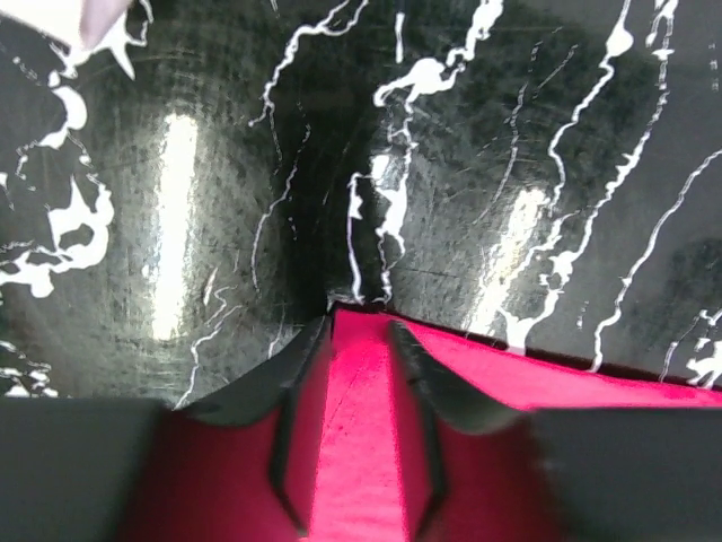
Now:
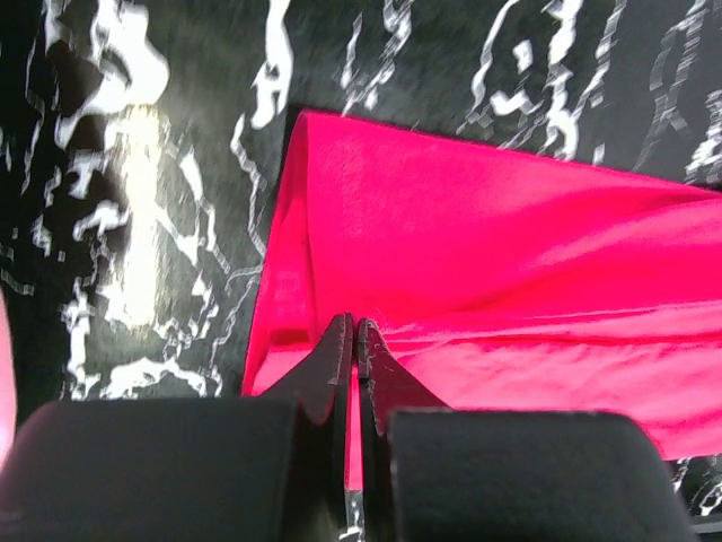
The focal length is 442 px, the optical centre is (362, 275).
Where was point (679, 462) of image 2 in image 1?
on the gripper
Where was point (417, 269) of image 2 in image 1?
out of view
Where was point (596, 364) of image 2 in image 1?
out of view
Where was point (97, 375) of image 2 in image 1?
out of view
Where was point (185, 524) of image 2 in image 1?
on the gripper
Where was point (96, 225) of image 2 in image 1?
out of view
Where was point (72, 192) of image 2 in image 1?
out of view
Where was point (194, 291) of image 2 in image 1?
out of view
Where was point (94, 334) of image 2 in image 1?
out of view
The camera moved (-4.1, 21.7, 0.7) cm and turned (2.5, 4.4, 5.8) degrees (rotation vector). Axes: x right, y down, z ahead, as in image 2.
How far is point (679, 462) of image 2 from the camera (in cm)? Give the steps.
In image 1: it moves with the camera, so can't triangulate
Depth ≈ 3.1 cm
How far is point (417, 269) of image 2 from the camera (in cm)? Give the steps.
In image 1: out of view, so can't triangulate
Depth ≈ 22.4 cm
